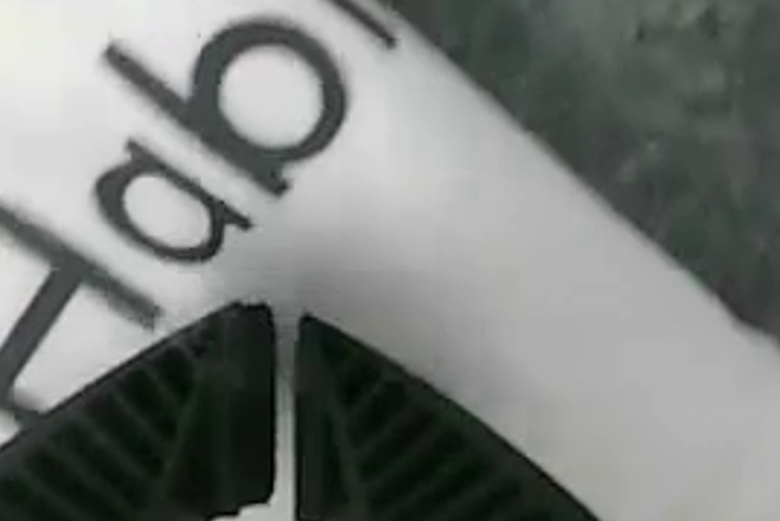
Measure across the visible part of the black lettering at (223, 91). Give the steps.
Actual span ≈ 1.3 cm
Endpoints: (192, 131), (279, 22)
Span in the image = √((279 − 192)² + (131 − 22)²) = 139 px
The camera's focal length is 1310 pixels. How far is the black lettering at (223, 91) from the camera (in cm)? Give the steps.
Distance = focal length × actual span / span in the image = 1310 × 1.3 / 139 = 12.3 cm
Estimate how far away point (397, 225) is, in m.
0.126
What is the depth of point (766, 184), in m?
0.134
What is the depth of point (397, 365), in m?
0.118
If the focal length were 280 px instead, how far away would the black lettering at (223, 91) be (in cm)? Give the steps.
Distance = focal length × actual span / span in the image = 280 × 1.3 / 139 = 2.6 cm
